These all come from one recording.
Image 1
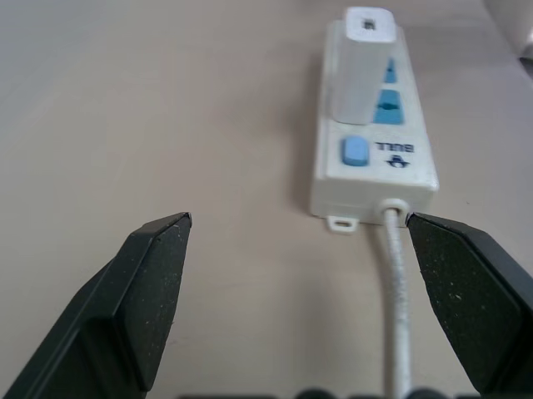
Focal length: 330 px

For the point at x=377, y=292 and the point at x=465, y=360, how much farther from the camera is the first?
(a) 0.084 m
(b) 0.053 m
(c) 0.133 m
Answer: a
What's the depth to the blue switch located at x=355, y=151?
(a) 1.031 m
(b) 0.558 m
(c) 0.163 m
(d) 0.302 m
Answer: c
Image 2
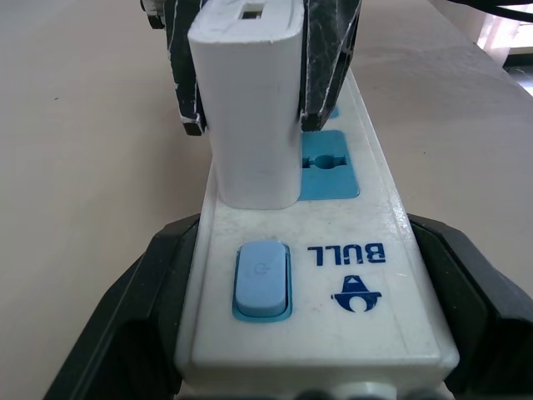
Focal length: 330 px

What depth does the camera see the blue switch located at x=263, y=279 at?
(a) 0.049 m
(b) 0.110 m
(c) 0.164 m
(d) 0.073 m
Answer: d
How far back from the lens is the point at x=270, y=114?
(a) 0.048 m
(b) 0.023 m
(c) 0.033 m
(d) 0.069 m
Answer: d
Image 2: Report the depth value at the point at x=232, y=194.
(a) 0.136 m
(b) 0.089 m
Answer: b
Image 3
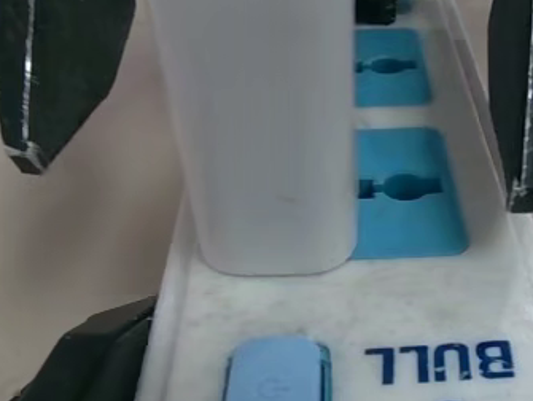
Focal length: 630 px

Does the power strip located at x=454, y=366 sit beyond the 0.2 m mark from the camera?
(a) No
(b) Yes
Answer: a
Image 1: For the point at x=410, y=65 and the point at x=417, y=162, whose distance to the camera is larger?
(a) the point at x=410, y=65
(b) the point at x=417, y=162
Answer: a
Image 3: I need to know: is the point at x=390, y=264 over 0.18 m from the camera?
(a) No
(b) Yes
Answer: a
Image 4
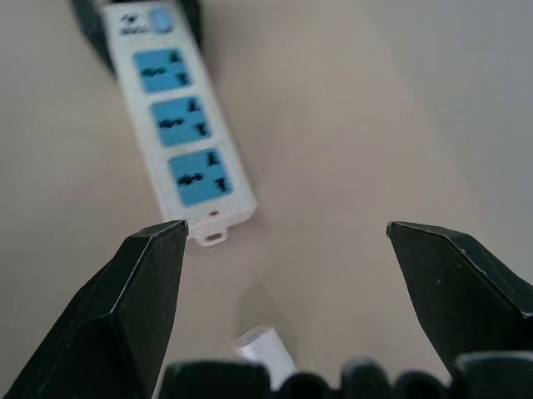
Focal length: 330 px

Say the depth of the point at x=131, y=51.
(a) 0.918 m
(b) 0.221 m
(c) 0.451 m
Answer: b
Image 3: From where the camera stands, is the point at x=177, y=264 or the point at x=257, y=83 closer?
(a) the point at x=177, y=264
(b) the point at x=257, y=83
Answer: b
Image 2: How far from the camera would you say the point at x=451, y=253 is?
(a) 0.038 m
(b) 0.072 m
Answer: b
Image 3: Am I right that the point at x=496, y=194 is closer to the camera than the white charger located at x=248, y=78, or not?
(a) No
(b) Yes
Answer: a
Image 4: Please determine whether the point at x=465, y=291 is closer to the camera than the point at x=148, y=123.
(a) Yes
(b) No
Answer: a
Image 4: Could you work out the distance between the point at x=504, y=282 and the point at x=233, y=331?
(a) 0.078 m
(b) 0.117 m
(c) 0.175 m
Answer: c
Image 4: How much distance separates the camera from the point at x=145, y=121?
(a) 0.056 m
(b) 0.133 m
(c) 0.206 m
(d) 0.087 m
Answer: c
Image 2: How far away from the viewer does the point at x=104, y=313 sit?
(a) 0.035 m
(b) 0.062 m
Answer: b
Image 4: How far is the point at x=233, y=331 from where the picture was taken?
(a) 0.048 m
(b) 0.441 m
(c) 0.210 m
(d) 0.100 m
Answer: c
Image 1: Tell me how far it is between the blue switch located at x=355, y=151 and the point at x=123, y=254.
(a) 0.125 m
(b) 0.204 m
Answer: a
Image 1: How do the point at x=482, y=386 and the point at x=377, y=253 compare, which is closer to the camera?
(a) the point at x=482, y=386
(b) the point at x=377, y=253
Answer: a
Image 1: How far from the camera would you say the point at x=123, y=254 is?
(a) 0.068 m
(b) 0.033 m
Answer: a
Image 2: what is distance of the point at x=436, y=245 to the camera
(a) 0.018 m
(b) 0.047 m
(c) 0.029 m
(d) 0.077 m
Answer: d
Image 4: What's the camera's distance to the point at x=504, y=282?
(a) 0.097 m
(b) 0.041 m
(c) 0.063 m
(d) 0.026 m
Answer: c
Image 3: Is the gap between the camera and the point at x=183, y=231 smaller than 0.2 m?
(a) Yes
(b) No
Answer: a
